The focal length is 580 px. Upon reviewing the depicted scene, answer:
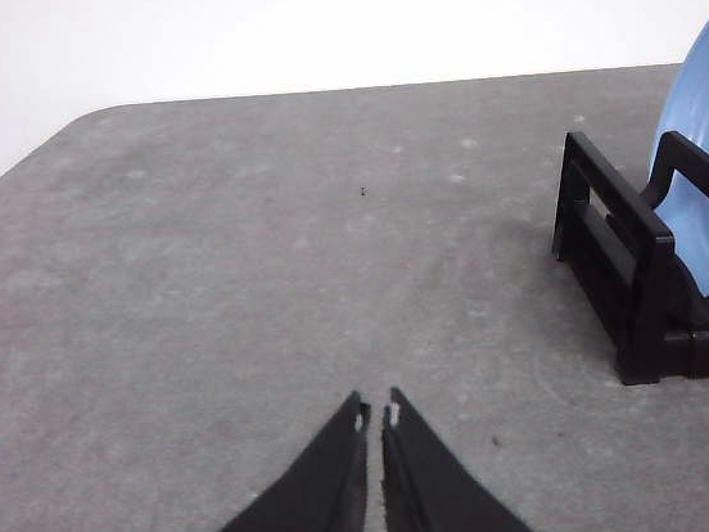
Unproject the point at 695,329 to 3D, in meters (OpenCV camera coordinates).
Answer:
(0.155, 0.029, 0.262)

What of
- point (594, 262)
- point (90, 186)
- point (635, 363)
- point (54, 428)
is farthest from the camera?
point (90, 186)

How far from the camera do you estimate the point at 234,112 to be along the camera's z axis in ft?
2.196

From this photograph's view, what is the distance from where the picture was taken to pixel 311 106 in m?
0.664

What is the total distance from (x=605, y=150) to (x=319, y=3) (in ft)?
1.185

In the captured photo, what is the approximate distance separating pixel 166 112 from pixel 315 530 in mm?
690

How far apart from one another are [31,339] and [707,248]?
382 mm

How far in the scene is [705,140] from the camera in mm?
332

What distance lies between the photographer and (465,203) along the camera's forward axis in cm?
43.5

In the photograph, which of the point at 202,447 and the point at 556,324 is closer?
the point at 202,447

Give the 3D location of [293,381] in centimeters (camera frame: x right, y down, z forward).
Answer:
(-3.1, 5.8, 29.7)

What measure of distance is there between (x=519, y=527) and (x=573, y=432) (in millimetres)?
194

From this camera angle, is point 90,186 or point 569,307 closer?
point 569,307

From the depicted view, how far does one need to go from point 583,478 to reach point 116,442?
0.207m

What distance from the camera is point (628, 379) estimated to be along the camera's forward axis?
269 millimetres

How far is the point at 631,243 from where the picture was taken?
28.6 centimetres

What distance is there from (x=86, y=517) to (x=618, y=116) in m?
0.528

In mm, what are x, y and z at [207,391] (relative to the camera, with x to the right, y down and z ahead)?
(-74, 63, 297)

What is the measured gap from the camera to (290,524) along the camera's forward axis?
0.249 ft

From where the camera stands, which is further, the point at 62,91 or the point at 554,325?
the point at 62,91

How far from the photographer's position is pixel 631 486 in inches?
8.89

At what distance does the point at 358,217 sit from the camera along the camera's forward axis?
432 millimetres

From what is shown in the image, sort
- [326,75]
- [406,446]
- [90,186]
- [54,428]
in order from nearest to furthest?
[406,446], [54,428], [90,186], [326,75]
